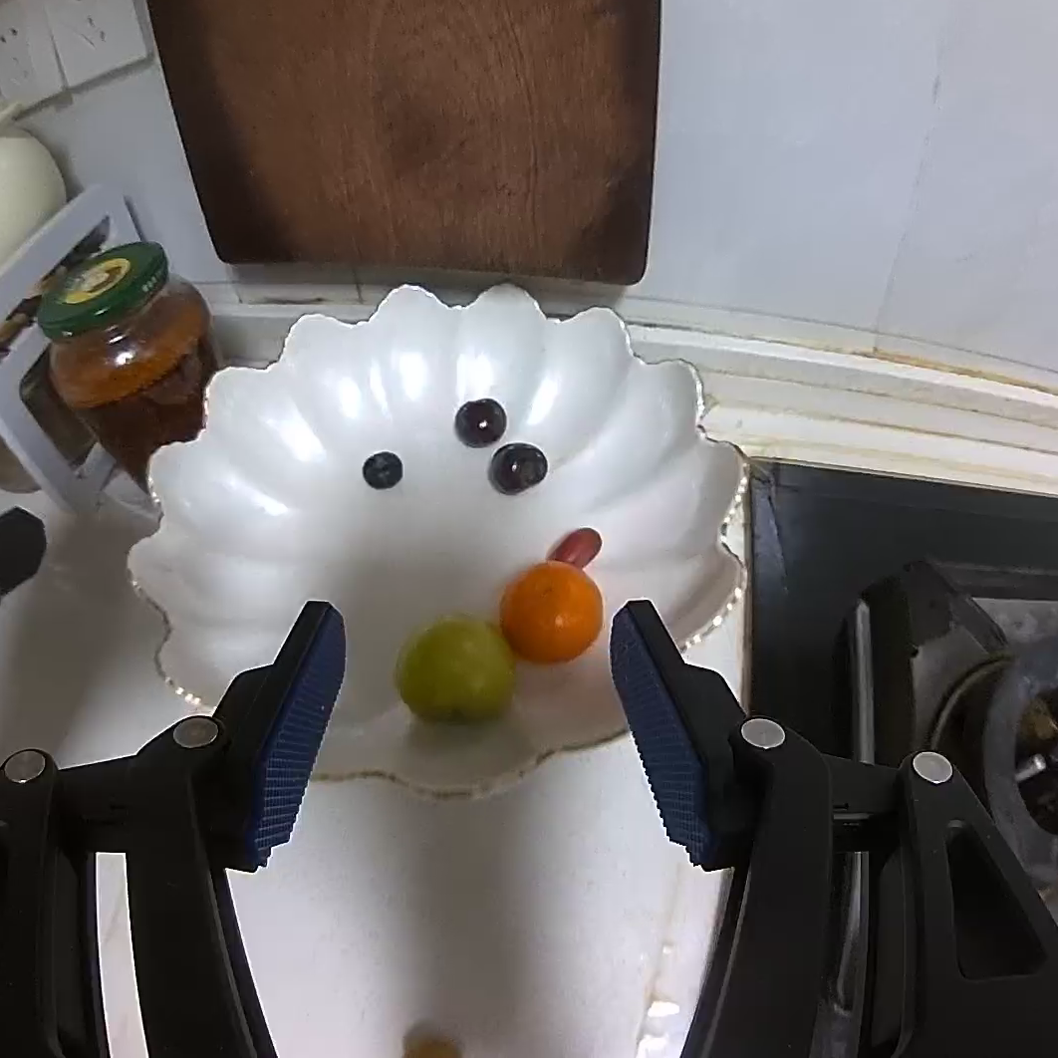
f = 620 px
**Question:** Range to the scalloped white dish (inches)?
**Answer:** 13.3

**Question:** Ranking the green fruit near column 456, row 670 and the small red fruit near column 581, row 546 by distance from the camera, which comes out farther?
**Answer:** small red fruit

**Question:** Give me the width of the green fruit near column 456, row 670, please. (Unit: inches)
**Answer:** 1.9

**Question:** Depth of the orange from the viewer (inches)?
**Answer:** 9.6

